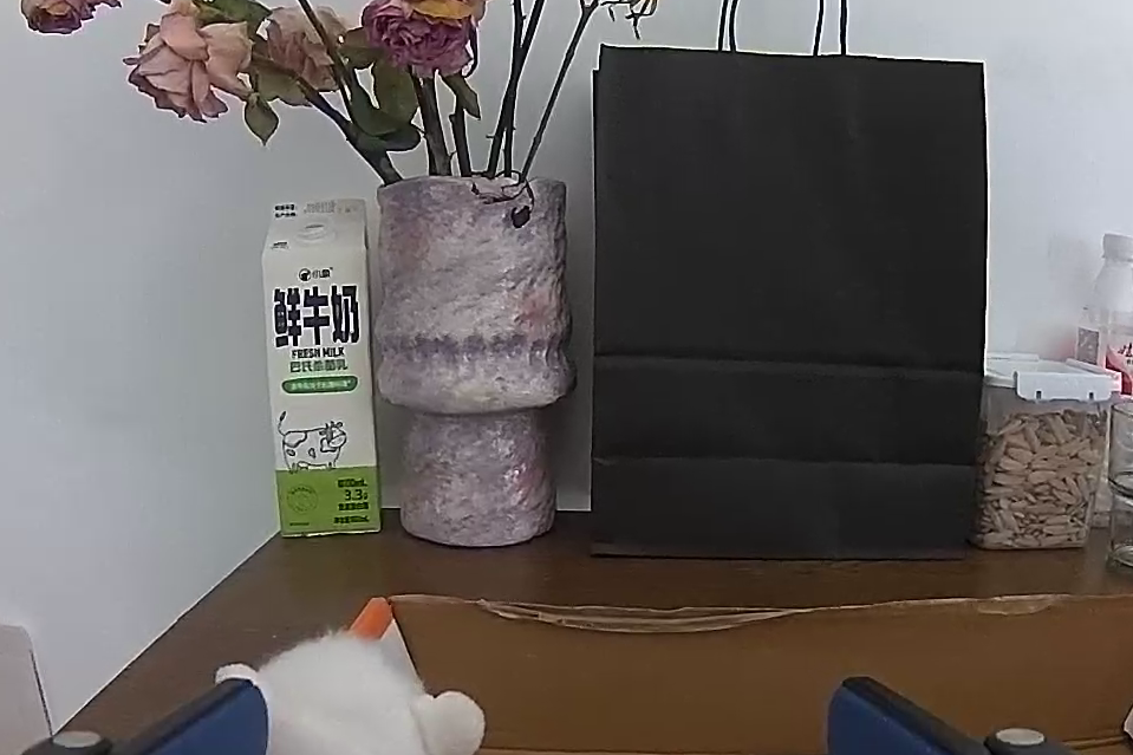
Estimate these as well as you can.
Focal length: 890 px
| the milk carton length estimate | 233mm. |
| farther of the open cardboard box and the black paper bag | The black paper bag. |
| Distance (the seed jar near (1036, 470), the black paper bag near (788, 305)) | 210mm. |
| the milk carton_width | 73mm. |
